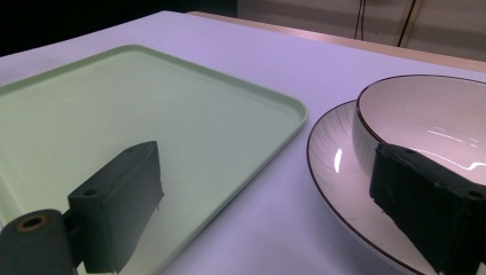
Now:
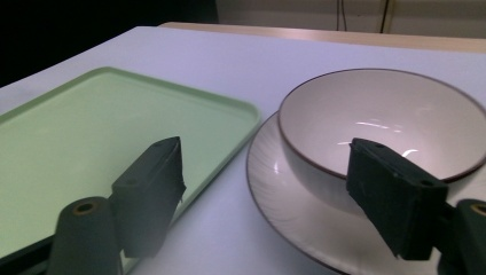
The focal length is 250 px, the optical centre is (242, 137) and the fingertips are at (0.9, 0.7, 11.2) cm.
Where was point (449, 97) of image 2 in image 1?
out of view
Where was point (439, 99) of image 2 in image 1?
out of view
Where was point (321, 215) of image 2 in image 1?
[381, 219]
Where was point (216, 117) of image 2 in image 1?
[257, 109]
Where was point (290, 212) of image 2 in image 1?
[350, 212]
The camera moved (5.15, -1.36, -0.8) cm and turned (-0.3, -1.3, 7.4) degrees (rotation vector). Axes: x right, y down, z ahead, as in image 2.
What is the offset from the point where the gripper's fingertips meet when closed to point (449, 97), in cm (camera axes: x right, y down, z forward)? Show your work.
Same point in image 1: out of view, so can't triangulate
Depth ≈ 15.6 cm
Right of the camera ≈ 13.1 cm
Down from the camera ≈ -2.5 cm
Offset = (right, down, depth) - fingertips = (13.1, -2.5, 15.6) - (0.9, 0.7, 11.2) = (12.2, -3.2, 4.4) cm
Is that point where the fingertips would close? no
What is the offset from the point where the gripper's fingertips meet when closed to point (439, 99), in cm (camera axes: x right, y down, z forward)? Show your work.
Same point in image 1: out of view, so can't triangulate
Depth ≈ 16.0 cm
Right of the camera ≈ 12.8 cm
Down from the camera ≈ -2.5 cm
Offset = (right, down, depth) - fingertips = (12.8, -2.5, 16.0) - (0.9, 0.7, 11.2) = (11.9, -3.2, 4.8) cm
Is that point where the fingertips would close? no
